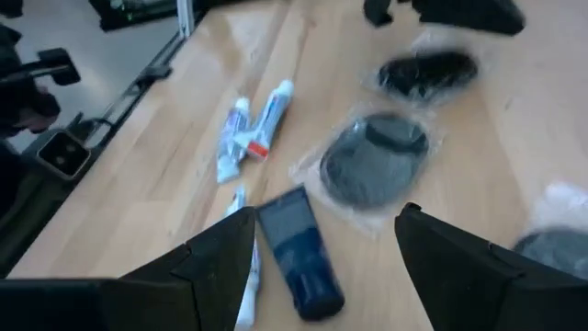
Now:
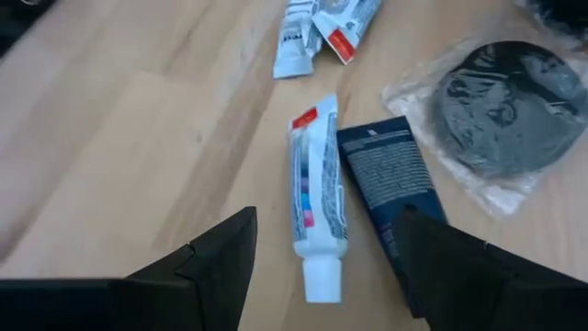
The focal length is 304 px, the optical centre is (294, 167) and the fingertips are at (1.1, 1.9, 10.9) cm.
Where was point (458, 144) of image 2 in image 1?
[340, 194]
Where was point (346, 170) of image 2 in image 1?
[262, 229]
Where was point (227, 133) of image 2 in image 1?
[188, 225]
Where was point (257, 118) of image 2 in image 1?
[208, 209]
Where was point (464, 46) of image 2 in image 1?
[340, 125]
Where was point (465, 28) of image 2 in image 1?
[343, 113]
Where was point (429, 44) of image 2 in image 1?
[319, 131]
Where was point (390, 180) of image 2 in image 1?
[288, 228]
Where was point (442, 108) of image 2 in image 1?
[327, 172]
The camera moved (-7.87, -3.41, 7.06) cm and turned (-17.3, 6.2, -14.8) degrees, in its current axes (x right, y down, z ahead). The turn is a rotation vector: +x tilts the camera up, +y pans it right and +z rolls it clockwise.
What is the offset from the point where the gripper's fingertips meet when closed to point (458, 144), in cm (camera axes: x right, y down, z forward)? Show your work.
In image 1: (340, 194)
Lens distortion: small
Corrected for the turn = (340, 194) rotated by (17.3, -6.2, 14.8) degrees = (311, 109)
Disparity in x = 311 - 458 = -147 px
Pixels from centre = 311 - 294 = 17 px
Depth = (focal length × move right - pixels from centre × move ahead) / disparity = (304 × (-7.87) - 17 × 7.06) / (-147) = (-2392.48 - 120.02) / (-147) = -2512.5 / (-147) = 17.1 cm
Right of the camera = (x - centre x) × depth / focal length = (458 - 294) × 17.1 / 304 = 9.2 cm
Down from the camera = (y - centre y) × depth / focal length = (144 - 167) × 17.1 / 304 = -1.3 cm
From the fingertips = (right, down, depth) - fingertips = (9.2, -1.3, 17.1) - (1.1, 1.9, 10.9) = (8.1, -3.2, 6.2) cm
Would closing now pinch that exact spot? no
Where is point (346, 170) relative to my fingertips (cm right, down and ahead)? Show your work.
In image 1: (262, 229)
Lens distortion: small
Corrected for the turn = (262, 229) rotated by (17.3, -6.2, 14.8) degrees = (226, 123)
Disparity in x = 226 - 346 = -120 px
Pixels from centre = 226 - 294 = -68 px
Depth = (focal length × move right - pixels from centre × move ahead) / disparity = (304 × (-7.87) - (-68) × 7.06) / (-120) = (-2392.48 - (-480.08)) / (-120) = -1912.4 / (-120) = 15.9 cm
Right of the camera = (x - centre x) × depth / focal length = (346 - 294) × 15.9 / 304 = 2.7 cm
Down from the camera = (y - centre y) × depth / focal length = (170 - 167) × 15.9 / 304 = 0.2 cm
From the fingertips = (right, down, depth) - fingertips = (2.7, 0.2, 15.9) - (1.1, 1.9, 10.9) = (1.6, -1.7, 5.0) cm
Would closing now pinch that exact spot? no
